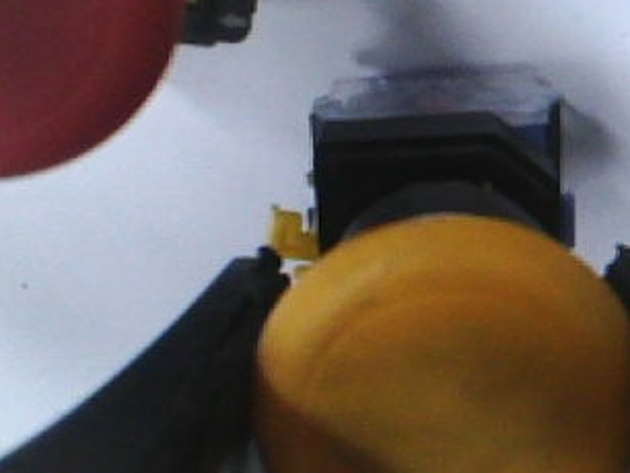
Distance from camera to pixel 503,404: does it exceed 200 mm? No.
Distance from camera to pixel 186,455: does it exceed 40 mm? Yes.
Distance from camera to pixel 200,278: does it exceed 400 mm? No.
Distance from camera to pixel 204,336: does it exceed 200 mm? No.
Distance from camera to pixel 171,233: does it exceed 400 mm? No.
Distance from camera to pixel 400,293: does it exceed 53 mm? Yes.
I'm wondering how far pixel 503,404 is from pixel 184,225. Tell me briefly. My estimate is 92 mm.
